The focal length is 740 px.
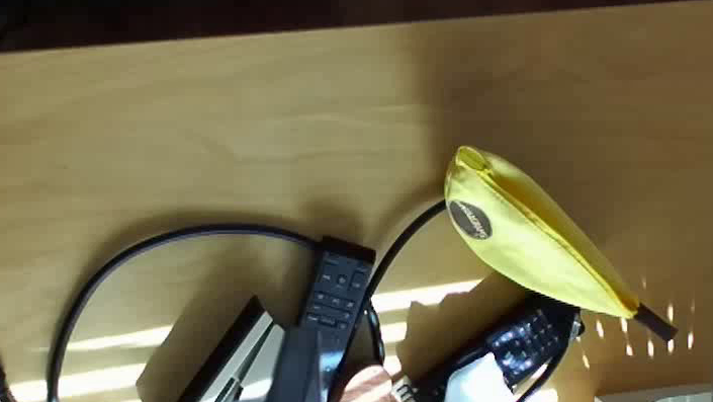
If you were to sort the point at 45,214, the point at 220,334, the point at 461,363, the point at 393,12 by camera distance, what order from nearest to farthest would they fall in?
the point at 45,214, the point at 220,334, the point at 461,363, the point at 393,12

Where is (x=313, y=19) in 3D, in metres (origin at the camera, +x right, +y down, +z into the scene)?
(-0.072, -0.301, 1.273)

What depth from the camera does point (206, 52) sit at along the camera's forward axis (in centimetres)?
54.7

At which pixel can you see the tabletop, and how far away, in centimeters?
(138, 136), 54.3 centimeters

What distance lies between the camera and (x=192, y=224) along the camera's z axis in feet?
1.84

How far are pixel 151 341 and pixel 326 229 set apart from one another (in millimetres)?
160

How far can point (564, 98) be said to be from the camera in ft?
2.04

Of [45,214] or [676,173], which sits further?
[676,173]

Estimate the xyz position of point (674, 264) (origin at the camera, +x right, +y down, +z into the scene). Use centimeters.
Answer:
(29.6, 5.9, 67.9)

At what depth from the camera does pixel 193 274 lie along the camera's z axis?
1.864 feet

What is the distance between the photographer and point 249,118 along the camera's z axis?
1.842 ft

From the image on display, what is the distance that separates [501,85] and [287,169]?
0.610ft

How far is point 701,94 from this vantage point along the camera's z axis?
655 mm

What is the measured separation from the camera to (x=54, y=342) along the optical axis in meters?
0.55

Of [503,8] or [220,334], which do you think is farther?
[503,8]

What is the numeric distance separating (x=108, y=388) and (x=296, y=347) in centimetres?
47.1

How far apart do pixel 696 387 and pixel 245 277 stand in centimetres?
45.3

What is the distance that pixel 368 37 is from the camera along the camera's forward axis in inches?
22.61
